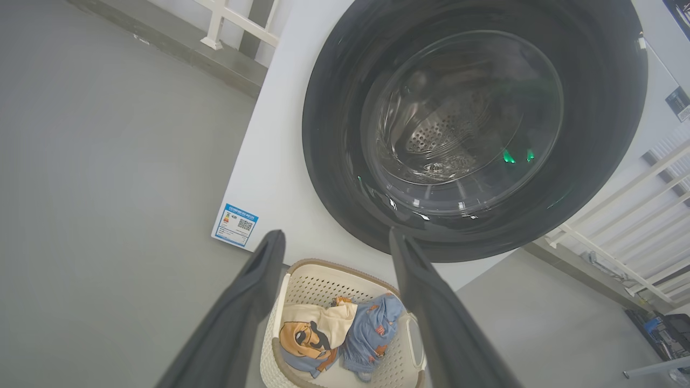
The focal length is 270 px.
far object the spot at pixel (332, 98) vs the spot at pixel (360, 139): The spot at pixel (360, 139).
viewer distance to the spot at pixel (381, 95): 38.5 centimeters.
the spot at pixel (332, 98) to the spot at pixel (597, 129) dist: 37.0 centimeters.
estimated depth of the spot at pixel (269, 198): 48.8 centimeters.
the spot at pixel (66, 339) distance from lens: 34.5 centimeters.
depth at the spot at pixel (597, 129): 35.6 centimeters.
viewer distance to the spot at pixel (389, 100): 39.8 centimeters.
